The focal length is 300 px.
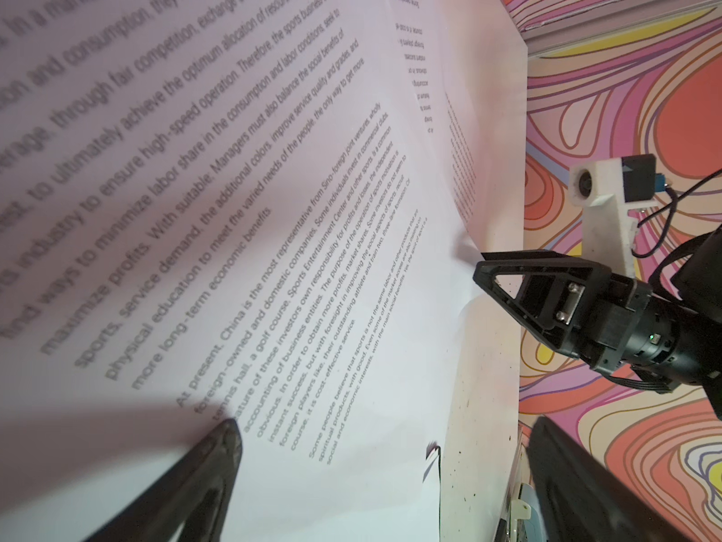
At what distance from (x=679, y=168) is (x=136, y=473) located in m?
0.666

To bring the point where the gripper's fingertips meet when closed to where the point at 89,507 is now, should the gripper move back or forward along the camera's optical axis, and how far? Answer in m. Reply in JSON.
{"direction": "back", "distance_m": 0.018}

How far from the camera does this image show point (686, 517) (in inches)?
20.76

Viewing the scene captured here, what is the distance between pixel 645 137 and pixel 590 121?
8.0 centimetres

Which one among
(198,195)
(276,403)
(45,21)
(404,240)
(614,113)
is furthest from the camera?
(614,113)

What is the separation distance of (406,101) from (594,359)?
212 mm

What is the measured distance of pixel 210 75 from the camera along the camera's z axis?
0.090 metres

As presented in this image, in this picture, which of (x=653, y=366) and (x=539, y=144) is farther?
(x=539, y=144)

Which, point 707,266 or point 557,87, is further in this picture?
point 557,87

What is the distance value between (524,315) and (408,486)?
146 mm

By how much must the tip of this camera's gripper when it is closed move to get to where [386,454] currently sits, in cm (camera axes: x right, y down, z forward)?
(1.0, 5.3, 8.9)

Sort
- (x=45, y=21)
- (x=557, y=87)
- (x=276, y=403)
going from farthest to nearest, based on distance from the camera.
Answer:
(x=557, y=87) > (x=276, y=403) > (x=45, y=21)

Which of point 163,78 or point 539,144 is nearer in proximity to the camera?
point 163,78

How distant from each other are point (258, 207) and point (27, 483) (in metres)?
0.080

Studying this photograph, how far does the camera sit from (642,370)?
24.0 cm

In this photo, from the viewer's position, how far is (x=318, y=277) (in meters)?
0.130

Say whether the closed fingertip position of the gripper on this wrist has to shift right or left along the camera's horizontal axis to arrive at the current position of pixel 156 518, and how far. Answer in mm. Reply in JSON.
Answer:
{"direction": "left", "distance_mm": 47}

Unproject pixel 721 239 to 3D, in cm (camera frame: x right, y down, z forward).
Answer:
(26.3, -2.1, 20.2)

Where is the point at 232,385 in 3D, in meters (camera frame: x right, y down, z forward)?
(-0.041, 0.035, 0.103)

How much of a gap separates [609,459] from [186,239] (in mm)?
823

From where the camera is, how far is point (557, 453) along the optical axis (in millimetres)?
77

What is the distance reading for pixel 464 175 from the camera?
26.2cm

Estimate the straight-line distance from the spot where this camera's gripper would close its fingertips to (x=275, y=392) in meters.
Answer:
0.044

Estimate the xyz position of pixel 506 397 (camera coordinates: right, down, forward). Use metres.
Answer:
(0.243, 0.196, 0.491)

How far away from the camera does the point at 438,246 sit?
226mm

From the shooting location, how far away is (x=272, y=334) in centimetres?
11.3

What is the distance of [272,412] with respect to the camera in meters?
0.116
